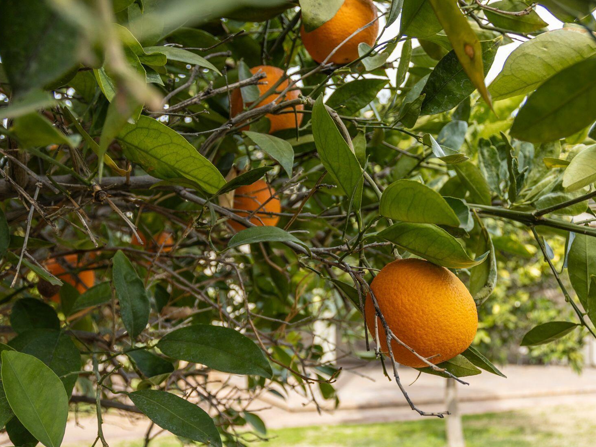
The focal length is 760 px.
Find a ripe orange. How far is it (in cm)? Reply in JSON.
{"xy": [421, 313], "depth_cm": 43.1}
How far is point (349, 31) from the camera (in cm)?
48.0
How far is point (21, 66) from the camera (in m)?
0.31
